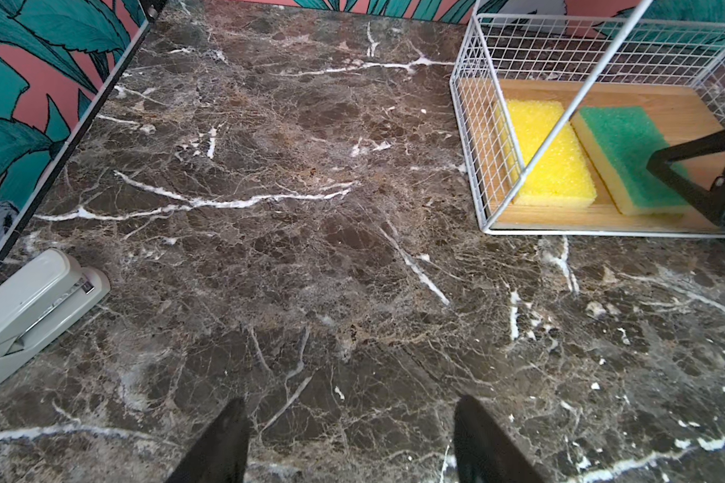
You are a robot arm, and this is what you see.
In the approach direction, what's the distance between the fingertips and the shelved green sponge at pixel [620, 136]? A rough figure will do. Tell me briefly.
About 28 centimetres.
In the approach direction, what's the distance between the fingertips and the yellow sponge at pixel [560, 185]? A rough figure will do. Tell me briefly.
About 23 centimetres.
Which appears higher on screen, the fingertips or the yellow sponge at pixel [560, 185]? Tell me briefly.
The yellow sponge at pixel [560, 185] is higher in the image.
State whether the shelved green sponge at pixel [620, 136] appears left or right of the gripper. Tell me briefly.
Right, I think.
